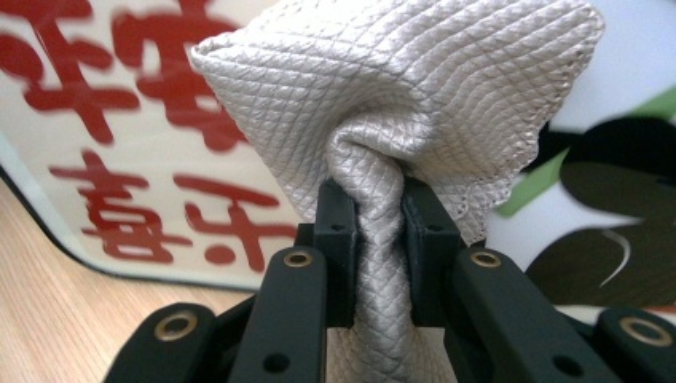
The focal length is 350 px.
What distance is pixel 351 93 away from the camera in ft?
0.272

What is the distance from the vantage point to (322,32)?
0.251 feet

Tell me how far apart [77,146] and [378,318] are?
122 mm

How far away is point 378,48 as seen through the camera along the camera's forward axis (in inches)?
3.00

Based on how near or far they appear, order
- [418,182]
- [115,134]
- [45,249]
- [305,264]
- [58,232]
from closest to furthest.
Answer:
[305,264], [418,182], [115,134], [58,232], [45,249]

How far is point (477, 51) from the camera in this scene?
76 mm

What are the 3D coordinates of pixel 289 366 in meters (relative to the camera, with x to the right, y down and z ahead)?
(-0.006, 0.024, 0.047)

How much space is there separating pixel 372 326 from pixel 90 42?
0.372ft

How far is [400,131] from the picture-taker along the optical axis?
0.086 meters

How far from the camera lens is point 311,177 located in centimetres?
9.9

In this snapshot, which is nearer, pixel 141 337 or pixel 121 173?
pixel 141 337

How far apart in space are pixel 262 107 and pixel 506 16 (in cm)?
5.8

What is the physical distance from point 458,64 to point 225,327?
0.242 ft

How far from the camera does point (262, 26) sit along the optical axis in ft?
0.255

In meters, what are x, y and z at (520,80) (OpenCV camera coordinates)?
(0.042, -0.026, 0.079)

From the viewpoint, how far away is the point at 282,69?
0.079 meters

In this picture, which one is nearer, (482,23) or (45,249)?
(482,23)

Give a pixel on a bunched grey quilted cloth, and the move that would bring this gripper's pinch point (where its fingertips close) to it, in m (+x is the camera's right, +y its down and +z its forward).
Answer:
(399,102), offset (0.006, -0.030, -0.029)
